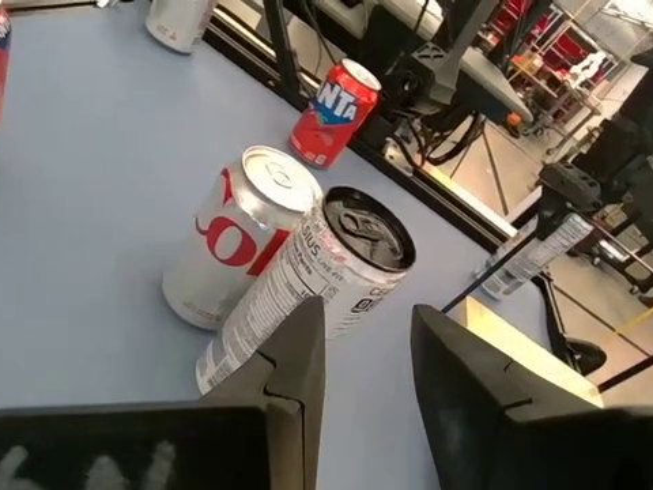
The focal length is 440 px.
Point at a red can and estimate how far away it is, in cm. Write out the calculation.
Position in the image: (343, 102)
Opposite edges: (313, 98), (356, 130)
Size in pixels = √((356 − 313)² + (130 − 98)²) = 54 px
True size ≈ 6.2 cm
Distance from the camera = focal length × true size ÷ size in pixels = 440 × 6.2 ÷ 54 = 50.5 cm
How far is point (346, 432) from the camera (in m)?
0.326
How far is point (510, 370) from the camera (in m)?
0.071
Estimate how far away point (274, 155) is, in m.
0.276
